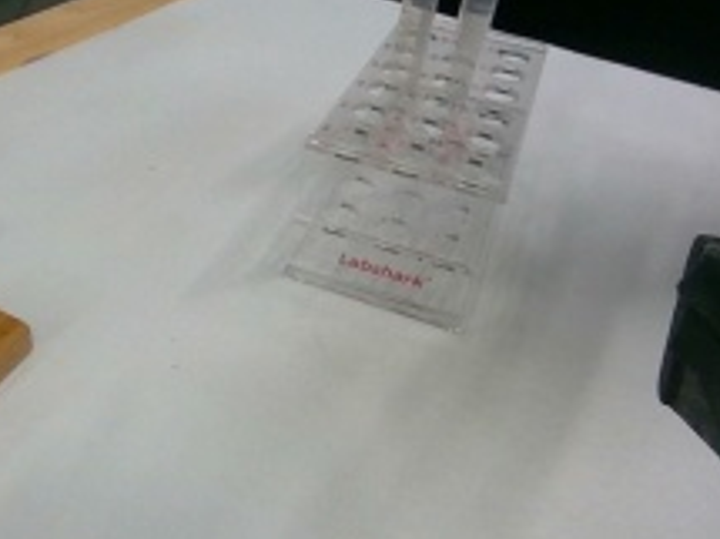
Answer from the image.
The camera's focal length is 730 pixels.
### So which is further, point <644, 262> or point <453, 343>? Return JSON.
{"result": "point <644, 262>"}

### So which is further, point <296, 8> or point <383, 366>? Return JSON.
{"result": "point <296, 8>"}

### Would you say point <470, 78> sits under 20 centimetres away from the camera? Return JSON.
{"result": false}

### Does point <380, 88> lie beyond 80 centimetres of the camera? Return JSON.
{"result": false}

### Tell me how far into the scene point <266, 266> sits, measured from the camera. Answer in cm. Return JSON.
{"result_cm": 33.4}

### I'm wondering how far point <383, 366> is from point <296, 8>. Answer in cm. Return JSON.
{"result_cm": 37.9}

